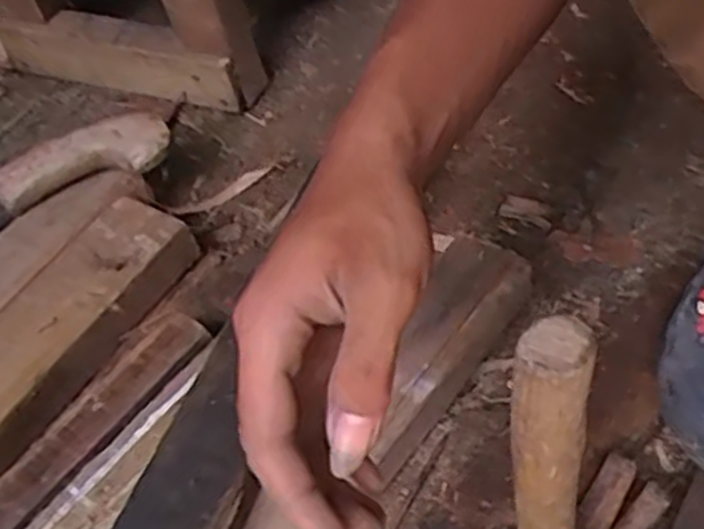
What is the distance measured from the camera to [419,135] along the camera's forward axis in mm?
344

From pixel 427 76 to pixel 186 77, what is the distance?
419 millimetres

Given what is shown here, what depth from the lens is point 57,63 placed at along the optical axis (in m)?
0.769

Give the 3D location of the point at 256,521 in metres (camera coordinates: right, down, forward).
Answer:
(-0.049, 0.136, 0.464)

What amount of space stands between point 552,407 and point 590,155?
0.424 meters

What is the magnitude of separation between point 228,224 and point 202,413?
238mm

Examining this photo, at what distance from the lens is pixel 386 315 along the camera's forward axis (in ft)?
0.959

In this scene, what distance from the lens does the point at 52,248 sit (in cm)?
62.7

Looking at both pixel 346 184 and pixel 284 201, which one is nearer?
pixel 346 184

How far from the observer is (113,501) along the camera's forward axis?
0.496 meters

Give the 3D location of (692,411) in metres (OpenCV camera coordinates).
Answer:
(0.171, 0.074, 0.400)

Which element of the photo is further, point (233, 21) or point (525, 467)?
point (233, 21)

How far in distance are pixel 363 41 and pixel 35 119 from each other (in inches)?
11.93

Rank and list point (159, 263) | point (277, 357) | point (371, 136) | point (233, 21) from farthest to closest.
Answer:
point (233, 21) > point (159, 263) > point (371, 136) > point (277, 357)

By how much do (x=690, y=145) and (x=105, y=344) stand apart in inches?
18.31

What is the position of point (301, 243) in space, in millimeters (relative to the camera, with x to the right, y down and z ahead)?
(-17, -8, 306)

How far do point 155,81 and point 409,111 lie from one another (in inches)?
17.54

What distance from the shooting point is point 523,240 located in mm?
622

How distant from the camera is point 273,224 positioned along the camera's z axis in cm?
66.4

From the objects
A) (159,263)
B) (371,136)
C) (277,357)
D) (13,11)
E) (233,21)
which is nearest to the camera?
(277,357)

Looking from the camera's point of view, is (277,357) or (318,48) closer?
(277,357)

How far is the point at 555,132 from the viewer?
682 mm

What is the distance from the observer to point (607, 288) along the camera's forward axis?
22.83 inches
